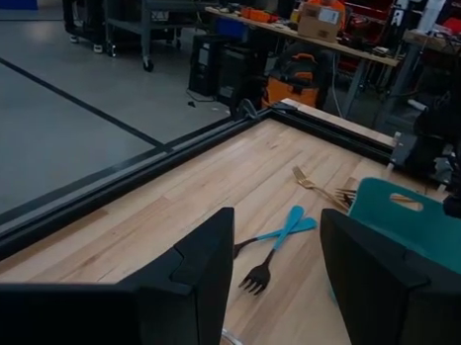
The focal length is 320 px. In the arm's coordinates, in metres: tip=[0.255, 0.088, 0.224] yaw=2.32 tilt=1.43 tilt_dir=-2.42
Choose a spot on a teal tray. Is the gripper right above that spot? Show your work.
Teal tray: at (409, 221)
Spot straight below the gripper: below the picture
Offset right in the picture ≈ 0.266 m
Offset up in the picture ≈ 0.295 m
Picture right, in the arm's axes = (cos(yaw), sin(yaw)) = (cos(2.32), sin(2.32)) = (-0.681, 0.732)
Picture up, in the arm's axes = (-sin(yaw), cos(yaw)) = (-0.732, -0.681)
Move = offset right × picture right + offset up × picture up = 0.266 × (-0.681, 0.732) + 0.295 × (-0.732, -0.681) = (-0.397, -0.006) m
Goal = tip + move = (0.255, 0.088) + (-0.397, -0.006) = (-0.142, 0.082) m
Length of the move = √((-0.397)² + (-0.006)²) = 0.397 m
Lined up (within 0.02 m)? 0.397 ≥ 0.02, so no
